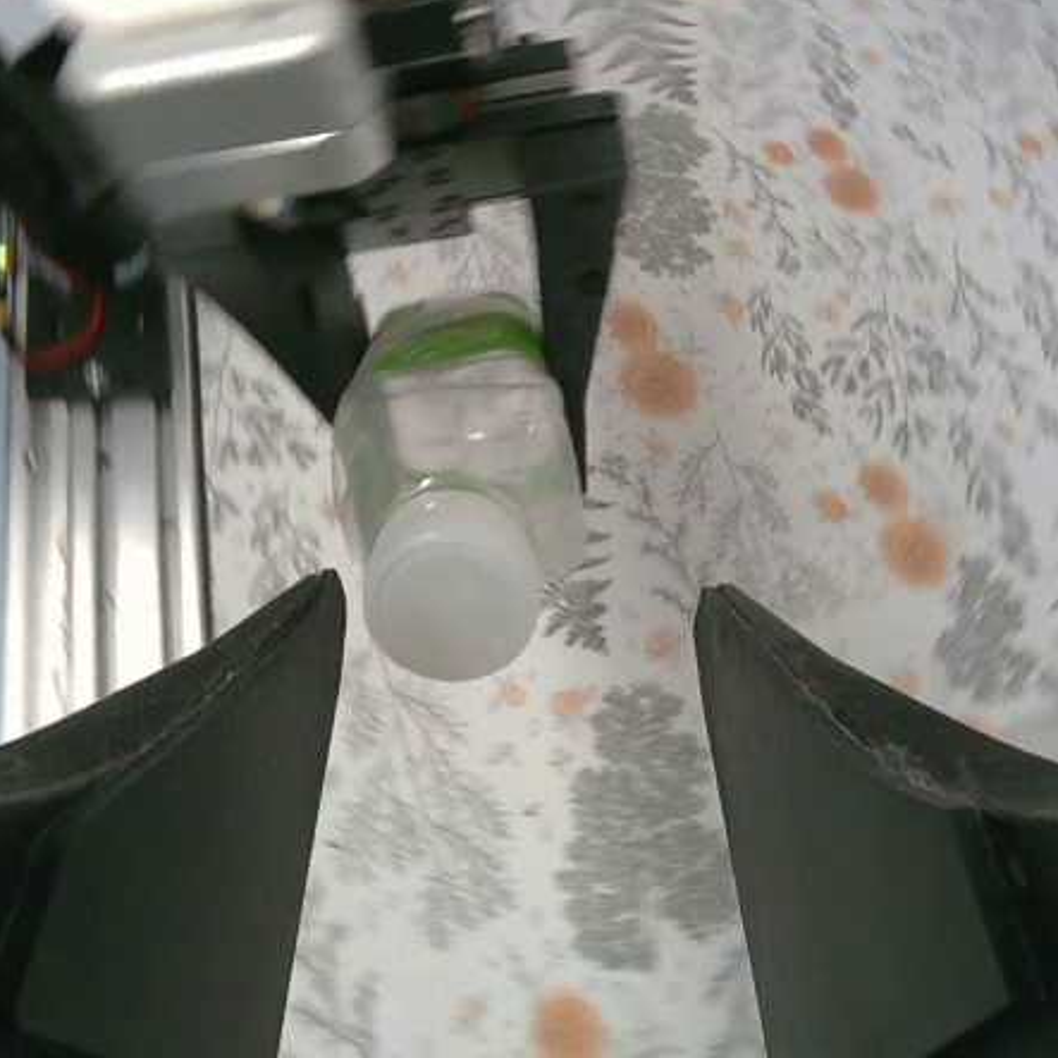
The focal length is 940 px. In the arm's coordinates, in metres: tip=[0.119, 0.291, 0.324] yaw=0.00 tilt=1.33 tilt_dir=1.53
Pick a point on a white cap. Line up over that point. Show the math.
White cap: pixel (450, 600)
Spot straight below the gripper: (497, 648)
Offset right in the image ~ -0.009 m
Offset up in the image ~ 0.007 m
Image right, in the arm's axes = (cos(yaw), sin(yaw)) = (cos(0.00), sin(0.00)) = (1.000, 0.000)
Image up, in the arm's axes = (-sin(yaw), cos(yaw)) = (0.000, 1.000)
Move = offset right * image right + offset up * image up = -0.009 * (1.000, 0.000) + 0.007 * (0.000, 1.000) = (-0.009, 0.007) m
Target = tip + move = (0.119, 0.291) + (-0.009, 0.007) = (0.110, 0.298) m
Distance to move = sqrt((-0.009)**2 + 0.007**2) = 0.011 m
Lined up before moving (within 0.02 m)? 0.011 < 0.02, so yes
